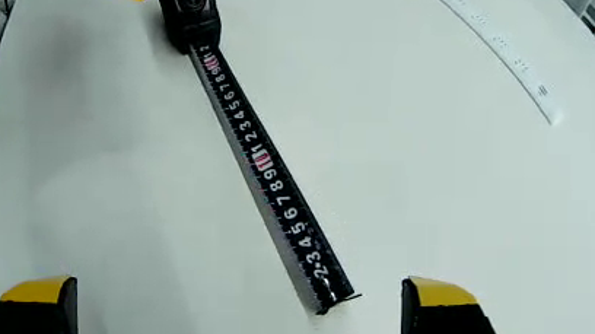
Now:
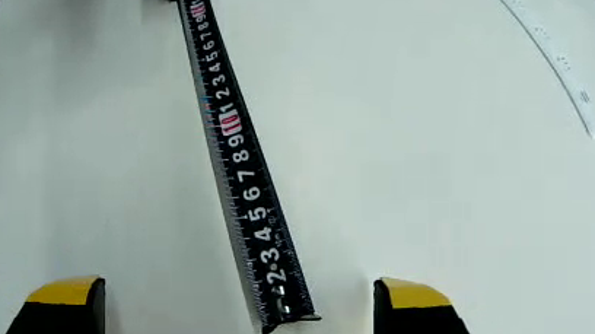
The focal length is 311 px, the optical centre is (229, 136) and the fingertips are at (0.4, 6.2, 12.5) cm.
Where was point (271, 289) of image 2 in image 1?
[319, 282]
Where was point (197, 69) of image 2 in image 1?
[224, 117]
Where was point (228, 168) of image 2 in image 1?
[268, 196]
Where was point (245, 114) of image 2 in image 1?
[274, 152]
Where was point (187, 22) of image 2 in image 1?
[204, 75]
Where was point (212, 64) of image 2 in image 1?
[236, 112]
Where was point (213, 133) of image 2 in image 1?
[250, 170]
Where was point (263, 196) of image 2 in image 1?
[300, 213]
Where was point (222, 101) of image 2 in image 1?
[251, 143]
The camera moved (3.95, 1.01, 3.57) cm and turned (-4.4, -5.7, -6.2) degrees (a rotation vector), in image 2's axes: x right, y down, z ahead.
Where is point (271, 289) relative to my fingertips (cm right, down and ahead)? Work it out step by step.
In image 1: (319, 282)
Lens distortion: too large to triangulate
Depth ≈ 11.8 cm
Right of the camera ≈ 1.7 cm
Down from the camera ≈ 6.4 cm
From the fingertips = (right, down, depth) − fingertips = (1.7, 6.4, 11.8) − (0.4, 6.2, 12.5) = (1.3, 0.2, -0.7) cm
Between the fingers? yes
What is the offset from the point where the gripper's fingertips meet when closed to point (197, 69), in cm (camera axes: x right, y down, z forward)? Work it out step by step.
In image 1: (224, 117)
Lens distortion: small
Without the rotation = (224, 117) rotated by (4.4, 5.7, 6.2) degrees = (258, 94)
Disparity in x = 258 − 197 = 61 px
Pixels from centre = 258 − 229 = 29 px
Depth = (focal length × move right − pixels from centre × move ahead) ÷ disparity = (311 × 3.95 − 29 × 3.57) ÷ 61 = (1228.45 − 103.53) ÷ 61 = 1124.92 ÷ 61 = 18.4 cm
Right of the camera = (x − centre x) × depth ÷ focal length = (197 − 229) × 18.4 ÷ 311 = -1.9 cm
Down from the camera = (y − centre y) × depth ÷ focal length = (69 − 136) × 18.4 ÷ 311 = -4.0 cm
From the fingertips = (right, down, depth) − fingertips = (-1.9, -4.0, 18.4) − (0.4, 6.2, 12.5) = (-2.3, -10.2, 5.9) cm
Between the fingers? no
